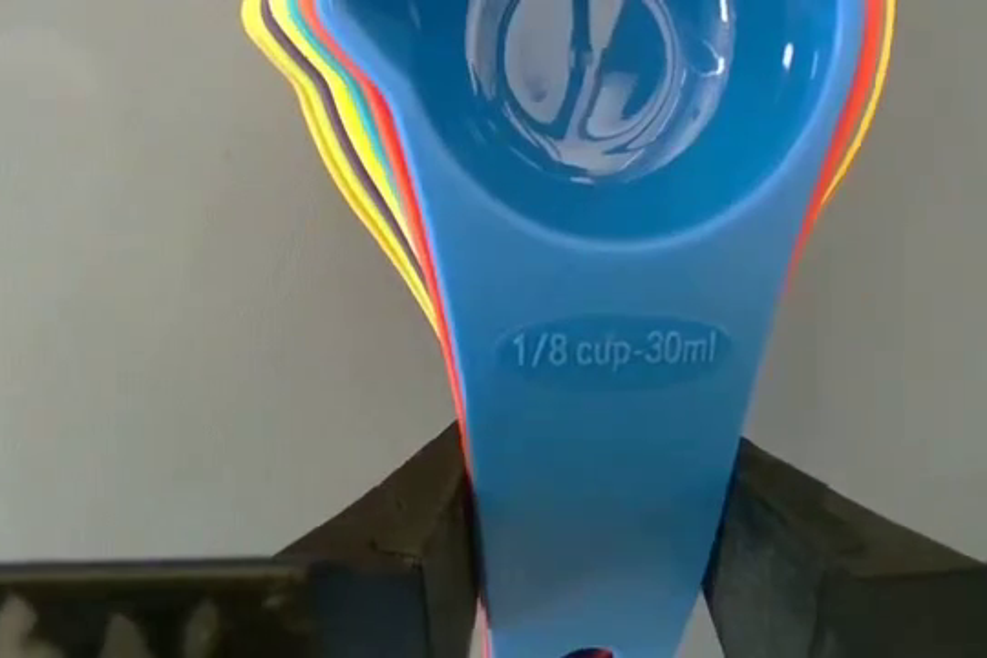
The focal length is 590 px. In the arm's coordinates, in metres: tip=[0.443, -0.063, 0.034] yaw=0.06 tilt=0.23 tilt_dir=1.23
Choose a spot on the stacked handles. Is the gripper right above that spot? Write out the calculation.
Stacked handles: pixel (607, 456)
Where the gripper would land: (584, 438)
Error right in the picture ≈ -0.002 m
Error up in the picture ≈ 0.004 m
Picture right, in the arm's axes = (cos(yaw), sin(yaw)) = (cos(0.06), sin(0.06)) = (0.998, 0.060)
Picture up, in the arm's axes = (-sin(yaw), cos(yaw)) = (-0.060, 0.998)
Move = error right × picture right + error up × picture up = -0.002 × (0.998, 0.060) + 0.004 × (-0.060, 0.998) = (-0.002, 0.004) m
Goal = tip + move = (0.443, -0.063) + (-0.002, 0.004) = (0.441, -0.059) m
Distance to move = √((-0.002)² + 0.004²) = 0.004 m
Lined up (within 0.02 m)? 0.004 < 0.02, so yes
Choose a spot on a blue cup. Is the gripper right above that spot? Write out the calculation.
Blue cup: pixel (607, 74)
Where the gripper would land: (584, 438)
Error right in the picture ≈ -0.002 m
Error up in the picture ≈ 0.057 m
Picture right, in the arm's axes = (cos(yaw), sin(yaw)) = (cos(0.06), sin(0.06)) = (0.998, 0.060)
Picture up, in the arm's axes = (-sin(yaw), cos(yaw)) = (-0.060, 0.998)
Move = error right × picture right + error up × picture up = -0.002 × (0.998, 0.060) + 0.057 × (-0.060, 0.998) = (-0.005, 0.057) m
Goal = tip + move = (0.443, -0.063) + (-0.005, 0.057) = (0.438, -0.006) m
Distance to move = √((-0.005)² + 0.057²) = 0.057 m
Lined up (within 0.02 m)? 0.057 ≥ 0.02, so no
